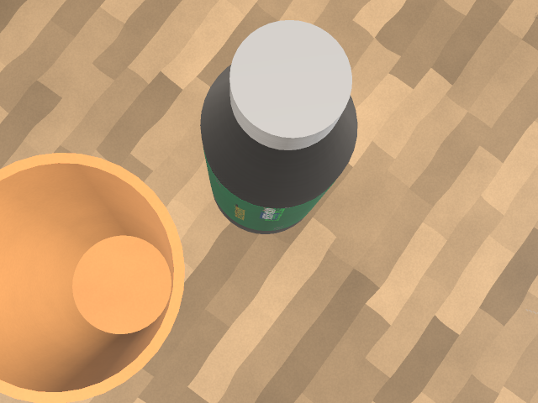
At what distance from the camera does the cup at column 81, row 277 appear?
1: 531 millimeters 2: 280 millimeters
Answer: 2
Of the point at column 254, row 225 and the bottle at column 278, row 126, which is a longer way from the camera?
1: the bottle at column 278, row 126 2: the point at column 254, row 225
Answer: 2
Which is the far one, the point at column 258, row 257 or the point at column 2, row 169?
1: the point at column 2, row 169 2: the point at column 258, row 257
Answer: 2
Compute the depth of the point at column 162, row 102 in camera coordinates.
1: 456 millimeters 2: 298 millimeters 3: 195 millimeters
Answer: 2
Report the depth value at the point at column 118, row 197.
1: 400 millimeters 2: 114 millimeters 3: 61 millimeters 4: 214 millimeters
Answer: 4
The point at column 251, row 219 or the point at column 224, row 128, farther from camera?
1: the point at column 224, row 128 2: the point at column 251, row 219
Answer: 2
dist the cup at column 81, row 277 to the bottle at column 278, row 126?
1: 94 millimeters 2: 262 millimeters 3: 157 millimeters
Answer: 3
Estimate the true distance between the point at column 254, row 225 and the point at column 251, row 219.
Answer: 16 millimeters
